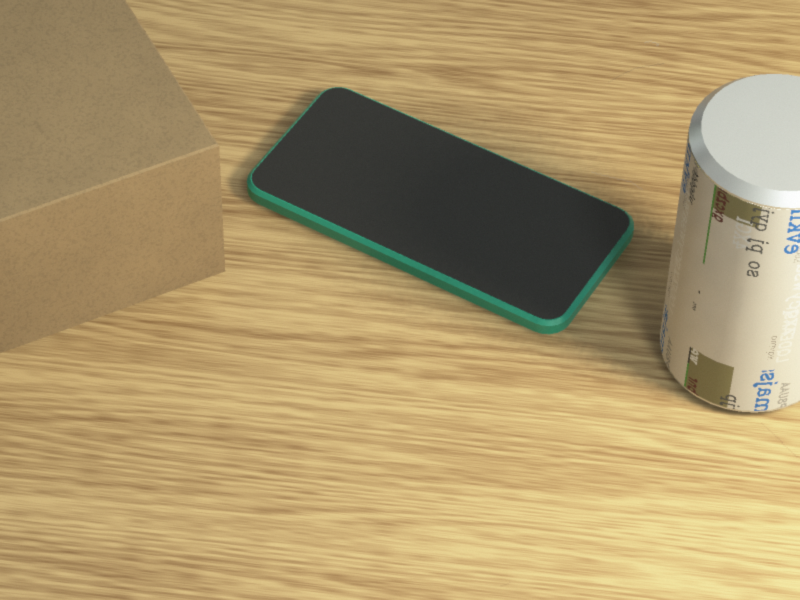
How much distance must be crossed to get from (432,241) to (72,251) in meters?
0.15

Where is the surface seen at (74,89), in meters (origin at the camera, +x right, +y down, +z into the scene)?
(-0.124, -0.080, 1.035)

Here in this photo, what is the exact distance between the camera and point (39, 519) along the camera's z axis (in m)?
0.99

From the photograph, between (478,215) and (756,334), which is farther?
(478,215)

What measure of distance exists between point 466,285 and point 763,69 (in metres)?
0.18

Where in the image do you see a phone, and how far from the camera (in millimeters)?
(442, 209), 1085 millimeters

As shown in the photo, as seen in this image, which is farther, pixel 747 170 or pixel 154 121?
pixel 154 121

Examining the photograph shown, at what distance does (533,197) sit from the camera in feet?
3.58

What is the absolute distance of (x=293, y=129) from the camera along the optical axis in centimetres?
111.3

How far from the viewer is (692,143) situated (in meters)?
0.96

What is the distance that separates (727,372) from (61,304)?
0.26 m

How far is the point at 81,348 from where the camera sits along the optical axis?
1.05 meters

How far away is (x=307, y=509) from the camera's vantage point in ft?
3.27

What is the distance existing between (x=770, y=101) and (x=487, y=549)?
0.627ft

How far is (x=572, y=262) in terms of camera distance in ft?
3.50

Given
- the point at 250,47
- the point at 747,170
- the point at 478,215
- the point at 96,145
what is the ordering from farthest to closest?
the point at 250,47
the point at 478,215
the point at 96,145
the point at 747,170

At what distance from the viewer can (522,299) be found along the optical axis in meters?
1.05

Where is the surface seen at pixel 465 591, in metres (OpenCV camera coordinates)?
(0.024, 0.105, 0.975)
